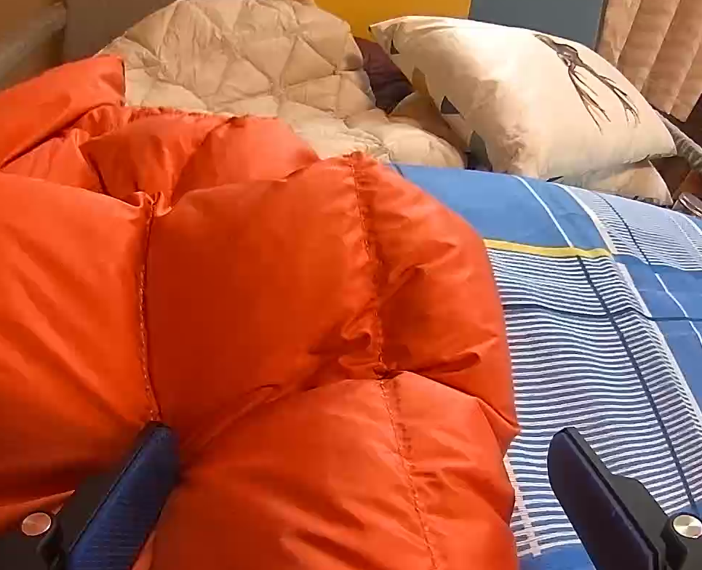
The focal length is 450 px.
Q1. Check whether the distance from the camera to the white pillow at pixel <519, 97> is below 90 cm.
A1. Yes.

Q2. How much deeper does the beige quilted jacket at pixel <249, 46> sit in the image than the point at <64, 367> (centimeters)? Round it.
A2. Around 46 cm.

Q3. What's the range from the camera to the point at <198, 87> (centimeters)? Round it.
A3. Around 53 cm.

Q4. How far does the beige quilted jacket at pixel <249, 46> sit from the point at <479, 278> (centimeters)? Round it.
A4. Around 57 cm.

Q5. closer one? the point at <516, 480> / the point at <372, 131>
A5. The point at <516, 480>.

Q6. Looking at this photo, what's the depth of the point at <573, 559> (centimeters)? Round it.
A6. Around 11 cm.

